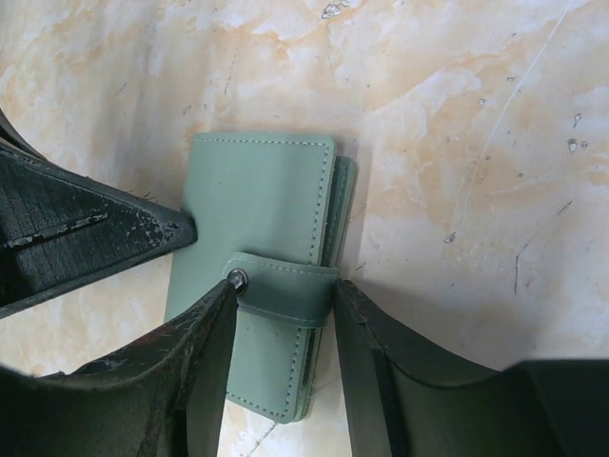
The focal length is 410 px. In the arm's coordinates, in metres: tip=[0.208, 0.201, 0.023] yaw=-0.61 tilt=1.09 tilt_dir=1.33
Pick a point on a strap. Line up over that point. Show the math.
Strap: pixel (287, 294)
Where the gripper would land: (287, 287)
Gap right in the picture ~ 0.002 m
Gap up in the picture ~ -0.002 m
Picture right, in the arm's axes = (cos(yaw), sin(yaw)) = (cos(-0.61), sin(-0.61)) = (0.820, -0.573)
Picture up, in the arm's axes = (-sin(yaw), cos(yaw)) = (0.573, 0.820)
Move = gap right * picture right + gap up * picture up = 0.002 * (0.820, -0.573) + (-0.002) * (0.573, 0.820) = (0.000, -0.003) m
New position = tip + move = (0.208, 0.201) + (0.000, -0.003) = (0.208, 0.198) m
Length of the move = sqrt(0.000**2 + (-0.003)**2) = 0.003 m
Lined up already (within 0.02 m)? 0.003 < 0.02, so yes
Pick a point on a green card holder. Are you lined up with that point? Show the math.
Green card holder: pixel (268, 190)
Where the gripper would land: (287, 287)
Gap right in the picture ~ -0.009 m
Gap up in the picture ~ 0.037 m
Picture right, in the arm's axes = (cos(yaw), sin(yaw)) = (cos(-0.61), sin(-0.61)) = (0.820, -0.573)
Picture up, in the arm's axes = (-sin(yaw), cos(yaw)) = (0.573, 0.820)
Move = gap right * picture right + gap up * picture up = -0.009 * (0.820, -0.573) + 0.037 * (0.573, 0.820) = (0.014, 0.035) m
New position = tip + move = (0.208, 0.201) + (0.014, 0.035) = (0.222, 0.236) m
Length of the move = sqrt(0.014**2 + 0.035**2) = 0.038 m
Lined up (within 0.02 m)? 0.038 >= 0.02, so no
